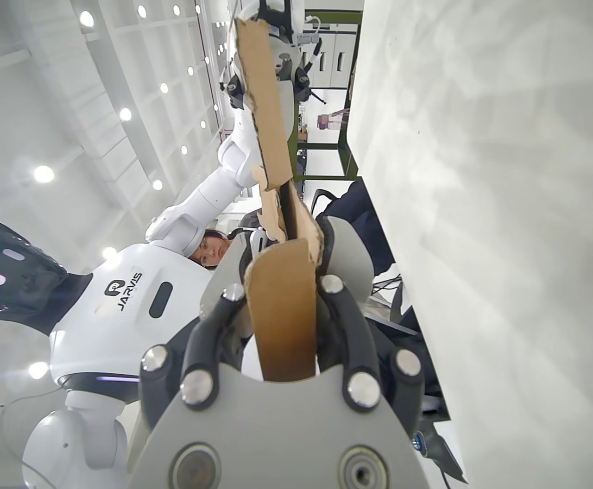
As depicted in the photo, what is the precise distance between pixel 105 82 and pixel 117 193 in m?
2.139

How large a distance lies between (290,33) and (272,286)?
0.303 metres

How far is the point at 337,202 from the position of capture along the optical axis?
0.946 meters

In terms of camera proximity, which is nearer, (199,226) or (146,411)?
(146,411)

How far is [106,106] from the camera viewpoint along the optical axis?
3903 mm

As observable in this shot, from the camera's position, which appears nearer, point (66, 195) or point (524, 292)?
point (524, 292)

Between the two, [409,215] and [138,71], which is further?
[138,71]

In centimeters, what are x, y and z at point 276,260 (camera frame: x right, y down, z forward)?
(-0.4, 0.9, 7.5)

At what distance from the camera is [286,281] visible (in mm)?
76

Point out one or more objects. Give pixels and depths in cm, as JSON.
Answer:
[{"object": "carton", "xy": [264, 115], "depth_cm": 10.0}]

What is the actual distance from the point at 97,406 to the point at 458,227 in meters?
0.574

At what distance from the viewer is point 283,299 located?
0.254 feet

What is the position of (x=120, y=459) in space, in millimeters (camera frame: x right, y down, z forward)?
(-271, 368, 313)

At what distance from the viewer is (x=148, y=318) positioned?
37.1cm

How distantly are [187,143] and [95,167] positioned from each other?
8.631 feet

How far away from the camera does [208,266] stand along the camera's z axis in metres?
0.966

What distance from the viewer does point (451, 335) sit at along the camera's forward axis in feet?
0.695

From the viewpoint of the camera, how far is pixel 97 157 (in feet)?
12.764
